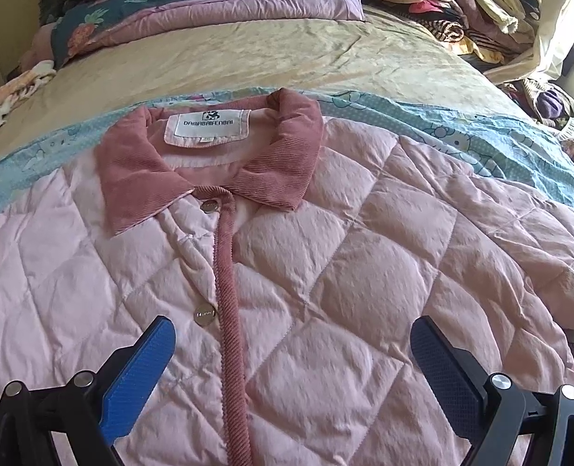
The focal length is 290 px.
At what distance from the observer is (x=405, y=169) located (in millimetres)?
247

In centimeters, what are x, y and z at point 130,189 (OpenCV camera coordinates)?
(-13.7, -3.9, 22.5)

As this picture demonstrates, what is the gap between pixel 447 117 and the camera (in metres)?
0.386

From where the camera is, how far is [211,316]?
0.168 meters

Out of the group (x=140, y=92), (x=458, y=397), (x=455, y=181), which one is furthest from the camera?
(x=140, y=92)

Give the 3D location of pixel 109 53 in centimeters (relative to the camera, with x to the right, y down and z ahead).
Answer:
(-58.7, -59.8, 68.1)

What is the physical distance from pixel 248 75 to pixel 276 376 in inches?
18.71

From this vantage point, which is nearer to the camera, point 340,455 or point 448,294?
point 340,455

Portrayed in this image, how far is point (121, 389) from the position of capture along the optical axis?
63 millimetres

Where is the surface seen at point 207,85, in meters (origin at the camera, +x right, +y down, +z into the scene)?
(-0.133, -0.246, 0.425)

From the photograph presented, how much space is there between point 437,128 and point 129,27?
39.64 inches

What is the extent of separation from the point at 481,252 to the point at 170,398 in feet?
0.765

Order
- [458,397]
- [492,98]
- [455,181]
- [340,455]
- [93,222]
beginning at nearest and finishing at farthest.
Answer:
[458,397], [340,455], [93,222], [455,181], [492,98]

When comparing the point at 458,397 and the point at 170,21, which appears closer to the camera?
the point at 458,397

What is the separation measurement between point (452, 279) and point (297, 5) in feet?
3.349

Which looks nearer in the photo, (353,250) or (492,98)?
(353,250)

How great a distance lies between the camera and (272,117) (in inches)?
11.73

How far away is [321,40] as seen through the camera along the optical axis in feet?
2.009

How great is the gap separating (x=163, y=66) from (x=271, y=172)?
1.586 ft

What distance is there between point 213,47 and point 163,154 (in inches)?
19.43

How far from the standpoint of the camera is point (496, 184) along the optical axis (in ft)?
0.786

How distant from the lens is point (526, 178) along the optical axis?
0.295 metres

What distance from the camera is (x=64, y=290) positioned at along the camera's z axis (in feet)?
0.558
